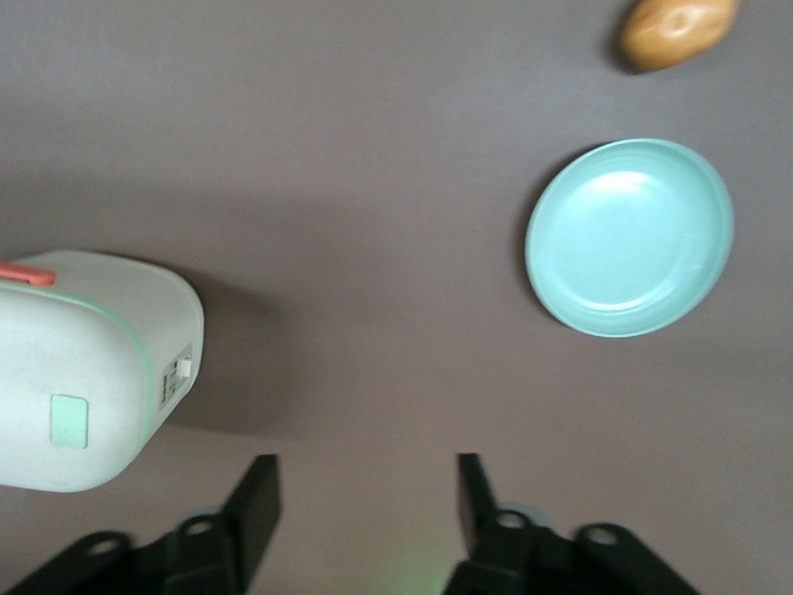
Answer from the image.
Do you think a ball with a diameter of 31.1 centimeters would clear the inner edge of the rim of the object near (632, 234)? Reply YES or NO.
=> NO
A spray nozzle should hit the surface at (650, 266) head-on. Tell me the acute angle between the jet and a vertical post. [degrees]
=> 1
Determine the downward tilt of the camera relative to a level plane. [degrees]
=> 74
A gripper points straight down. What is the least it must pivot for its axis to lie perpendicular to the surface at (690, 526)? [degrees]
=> 0
